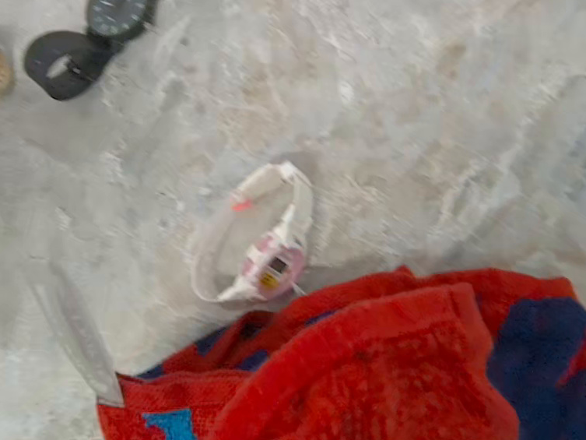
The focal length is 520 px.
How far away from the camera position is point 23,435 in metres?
0.275

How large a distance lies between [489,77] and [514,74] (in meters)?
0.011

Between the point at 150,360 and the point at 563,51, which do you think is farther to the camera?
the point at 150,360

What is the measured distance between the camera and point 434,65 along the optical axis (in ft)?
0.820

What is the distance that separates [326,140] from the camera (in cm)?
25.8

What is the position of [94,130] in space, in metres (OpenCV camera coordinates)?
(-0.115, -0.048, 0.300)

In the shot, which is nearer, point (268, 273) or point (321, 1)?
point (268, 273)

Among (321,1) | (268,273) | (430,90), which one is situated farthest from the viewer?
(321,1)

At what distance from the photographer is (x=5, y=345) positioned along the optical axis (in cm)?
29.0

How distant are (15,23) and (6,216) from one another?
0.390ft

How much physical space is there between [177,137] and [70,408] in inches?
5.68

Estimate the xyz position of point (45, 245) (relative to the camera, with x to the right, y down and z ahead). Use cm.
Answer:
(-14.1, 1.4, 29.5)

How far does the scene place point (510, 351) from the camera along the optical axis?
0.197 m

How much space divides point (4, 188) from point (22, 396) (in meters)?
0.114

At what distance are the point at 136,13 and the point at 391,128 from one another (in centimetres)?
15.8

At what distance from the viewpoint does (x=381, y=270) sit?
0.238 meters

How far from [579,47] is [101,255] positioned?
251 millimetres

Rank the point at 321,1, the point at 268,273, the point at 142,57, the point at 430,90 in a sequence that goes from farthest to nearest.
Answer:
1. the point at 142,57
2. the point at 321,1
3. the point at 430,90
4. the point at 268,273

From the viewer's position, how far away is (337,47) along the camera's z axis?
0.266m

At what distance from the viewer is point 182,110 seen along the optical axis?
0.286 meters

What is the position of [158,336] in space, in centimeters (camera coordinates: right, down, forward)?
(-6.9, 5.5, 26.4)

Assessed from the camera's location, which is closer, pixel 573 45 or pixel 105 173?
pixel 573 45

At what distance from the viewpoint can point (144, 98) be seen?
0.295 m
